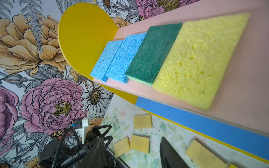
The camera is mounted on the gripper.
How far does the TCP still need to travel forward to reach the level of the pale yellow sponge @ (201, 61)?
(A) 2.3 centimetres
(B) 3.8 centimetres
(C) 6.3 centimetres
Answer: (C)
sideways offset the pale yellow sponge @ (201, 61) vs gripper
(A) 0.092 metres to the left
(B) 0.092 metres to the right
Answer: (B)
